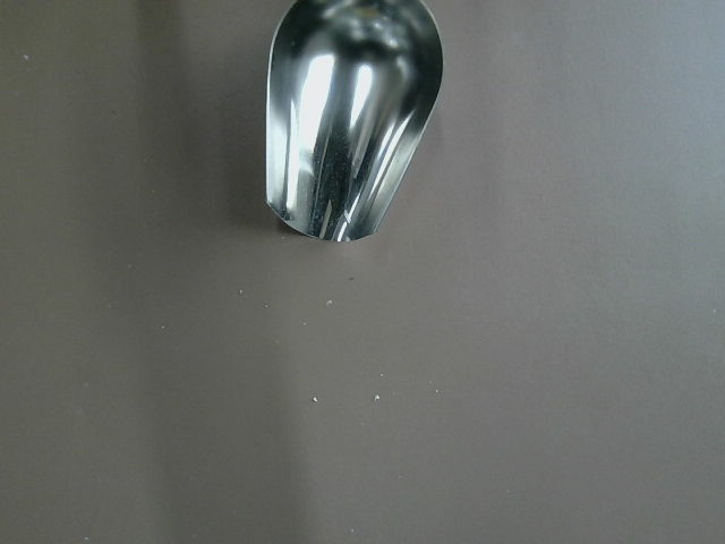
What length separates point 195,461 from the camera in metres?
0.336

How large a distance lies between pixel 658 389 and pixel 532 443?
8.8cm

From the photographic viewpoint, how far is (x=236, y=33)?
33.0 centimetres

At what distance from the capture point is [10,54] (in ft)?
1.081

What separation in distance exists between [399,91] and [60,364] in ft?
0.890

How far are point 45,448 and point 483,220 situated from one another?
0.316 meters

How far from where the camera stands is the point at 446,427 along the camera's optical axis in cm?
33.7

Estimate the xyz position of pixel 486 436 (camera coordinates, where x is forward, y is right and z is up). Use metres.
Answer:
(0.337, 0.079, -0.107)

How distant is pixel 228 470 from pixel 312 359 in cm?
9.0

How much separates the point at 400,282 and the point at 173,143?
0.553 feet

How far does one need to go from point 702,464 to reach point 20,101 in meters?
0.495

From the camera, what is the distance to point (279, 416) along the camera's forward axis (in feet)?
1.103

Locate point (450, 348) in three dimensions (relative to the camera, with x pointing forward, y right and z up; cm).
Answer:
(33.6, 5.5, -5.0)

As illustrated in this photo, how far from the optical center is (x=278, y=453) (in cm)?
33.7

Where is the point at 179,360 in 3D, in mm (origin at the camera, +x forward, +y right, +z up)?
(335, -118, -58)

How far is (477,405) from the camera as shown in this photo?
1.104 ft

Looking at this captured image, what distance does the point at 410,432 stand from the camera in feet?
1.105

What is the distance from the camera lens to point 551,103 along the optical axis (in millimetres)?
332
